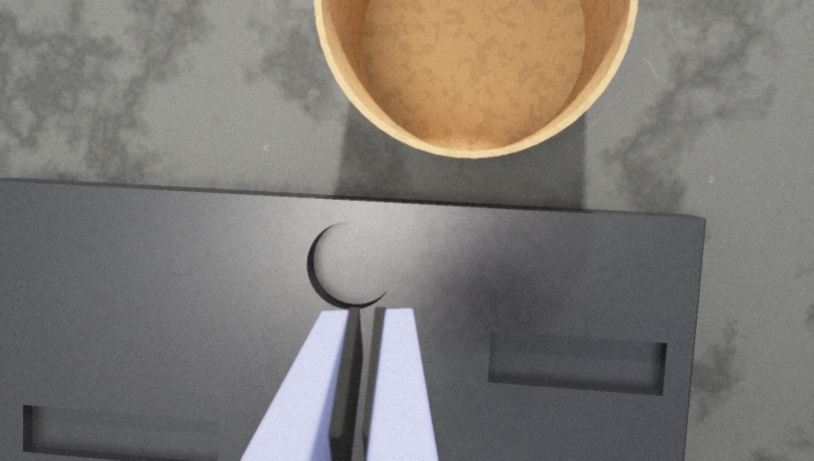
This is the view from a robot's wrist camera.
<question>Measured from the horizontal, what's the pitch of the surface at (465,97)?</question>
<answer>About 0°.</answer>
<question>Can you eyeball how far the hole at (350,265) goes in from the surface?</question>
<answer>About 0.009 meters.</answer>
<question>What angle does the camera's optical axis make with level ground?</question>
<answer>About 83°.</answer>
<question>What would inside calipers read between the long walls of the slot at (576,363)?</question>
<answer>About 0.015 meters.</answer>
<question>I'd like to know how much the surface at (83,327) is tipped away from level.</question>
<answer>About 0°.</answer>
